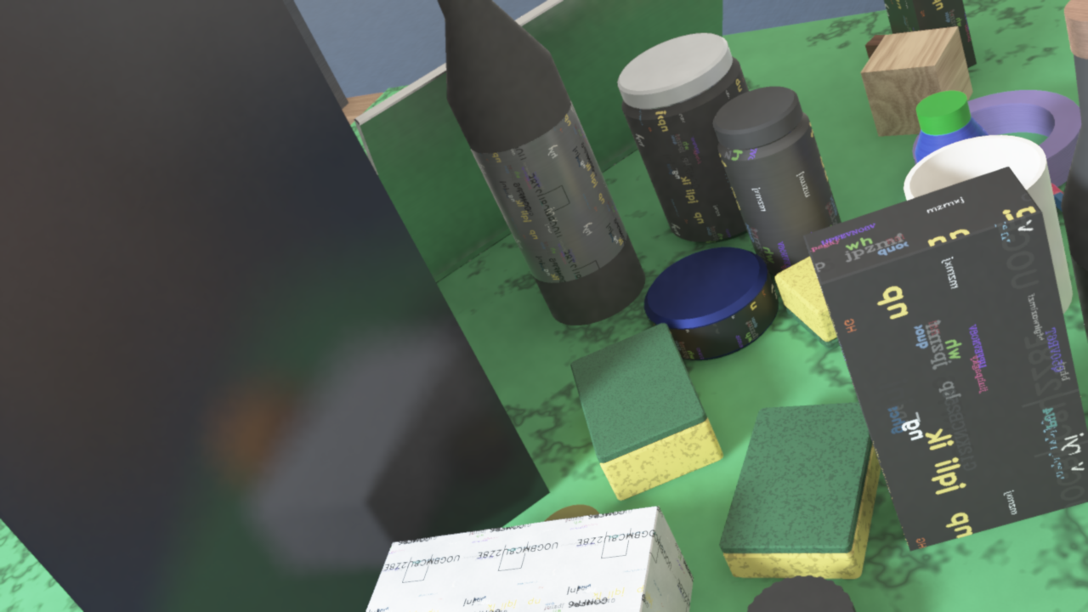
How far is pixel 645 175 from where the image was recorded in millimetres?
1016

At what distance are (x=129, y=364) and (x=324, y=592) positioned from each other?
18.3cm

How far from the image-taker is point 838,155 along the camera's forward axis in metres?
0.918

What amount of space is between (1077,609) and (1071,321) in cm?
20.1

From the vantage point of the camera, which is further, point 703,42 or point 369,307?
point 703,42

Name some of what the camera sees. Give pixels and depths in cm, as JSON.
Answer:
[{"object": "sponge", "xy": [643, 412], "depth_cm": 70.0}, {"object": "jar", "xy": [775, 173], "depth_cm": 76.0}]

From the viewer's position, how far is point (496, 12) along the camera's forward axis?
2.529 feet

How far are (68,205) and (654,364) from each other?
350mm

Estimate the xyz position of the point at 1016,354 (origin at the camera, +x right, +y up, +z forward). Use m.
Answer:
(0.207, -0.021, 0.525)

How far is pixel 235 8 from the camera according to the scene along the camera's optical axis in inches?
21.90

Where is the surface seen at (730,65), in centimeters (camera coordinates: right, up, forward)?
(13.0, 16.8, 83.4)

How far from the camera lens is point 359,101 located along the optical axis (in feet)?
6.938

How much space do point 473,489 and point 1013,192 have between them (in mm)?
351

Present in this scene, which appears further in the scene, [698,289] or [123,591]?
[698,289]

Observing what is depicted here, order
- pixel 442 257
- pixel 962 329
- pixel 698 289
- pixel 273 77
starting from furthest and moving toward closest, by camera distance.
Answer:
pixel 442 257 > pixel 698 289 > pixel 273 77 > pixel 962 329

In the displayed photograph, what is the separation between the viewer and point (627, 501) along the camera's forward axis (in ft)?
2.301

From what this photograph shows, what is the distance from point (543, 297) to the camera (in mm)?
922

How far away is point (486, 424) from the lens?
0.697 meters
